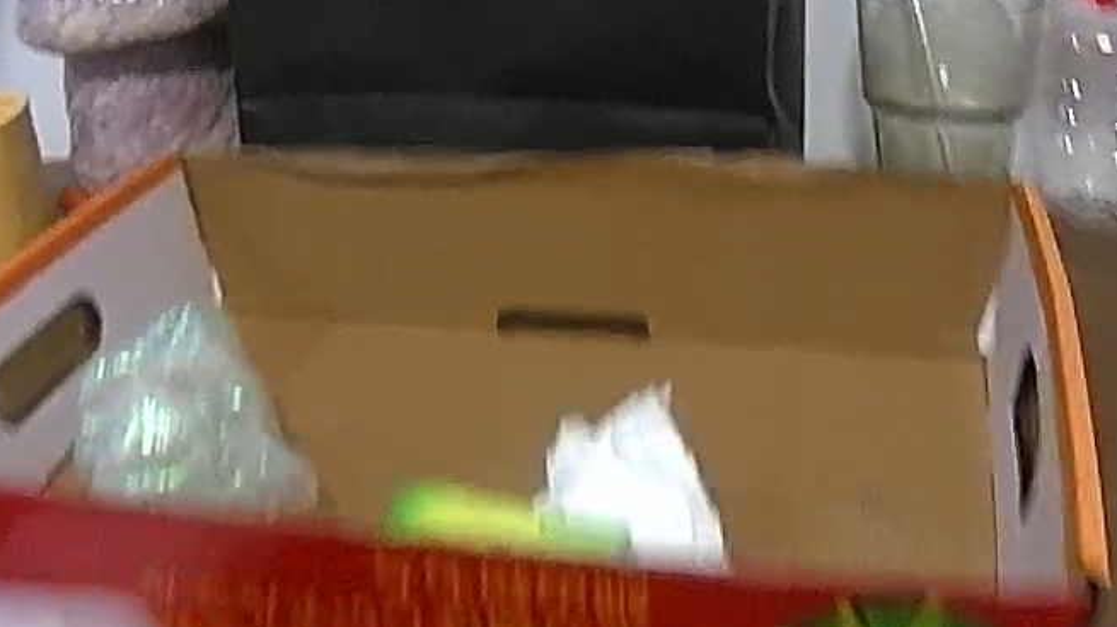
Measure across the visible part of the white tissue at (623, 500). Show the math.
True size ≈ 3.4 cm
Edge pixels: (577, 519), (699, 470)
Size in the image = sqrt((699 - 577)^2 + (519 - 470)^2) = 131 px
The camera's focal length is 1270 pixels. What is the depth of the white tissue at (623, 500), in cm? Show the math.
Depth = focal length * true size / size in the image = 1270 * 3.4 / 131 = 33.0 cm
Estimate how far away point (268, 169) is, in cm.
47.6
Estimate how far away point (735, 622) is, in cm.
25.1
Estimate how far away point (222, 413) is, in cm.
35.1
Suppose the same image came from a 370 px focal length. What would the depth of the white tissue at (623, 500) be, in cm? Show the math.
Depth = focal length * true size / size in the image = 370 * 3.4 / 131 = 9.6 cm
